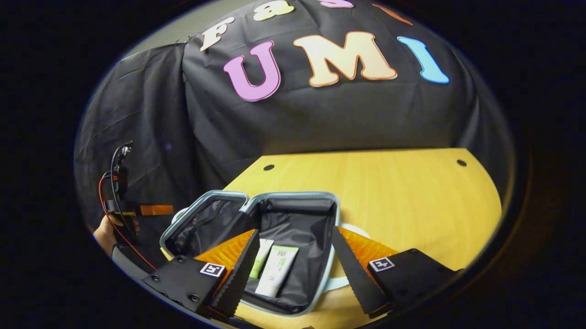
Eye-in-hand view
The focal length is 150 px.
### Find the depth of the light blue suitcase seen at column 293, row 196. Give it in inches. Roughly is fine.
~14 in.

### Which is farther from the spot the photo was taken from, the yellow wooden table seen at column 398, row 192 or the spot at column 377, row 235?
The yellow wooden table seen at column 398, row 192.

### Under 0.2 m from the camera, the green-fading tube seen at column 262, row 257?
No.

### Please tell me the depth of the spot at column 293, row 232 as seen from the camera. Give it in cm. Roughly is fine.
~32 cm.

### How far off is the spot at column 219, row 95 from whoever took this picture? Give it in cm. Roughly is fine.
~61 cm.

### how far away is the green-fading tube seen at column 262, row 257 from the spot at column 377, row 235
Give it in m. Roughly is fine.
~0.25 m.

